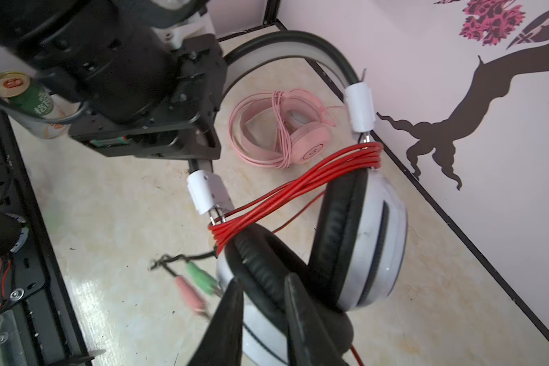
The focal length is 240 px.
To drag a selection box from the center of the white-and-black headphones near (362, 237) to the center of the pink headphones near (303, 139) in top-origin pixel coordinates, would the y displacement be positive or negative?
Negative.
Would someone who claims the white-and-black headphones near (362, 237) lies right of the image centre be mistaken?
No.
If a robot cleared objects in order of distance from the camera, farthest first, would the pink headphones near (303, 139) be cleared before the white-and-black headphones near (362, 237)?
Yes.
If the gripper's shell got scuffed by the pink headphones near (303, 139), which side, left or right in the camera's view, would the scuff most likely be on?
Right.
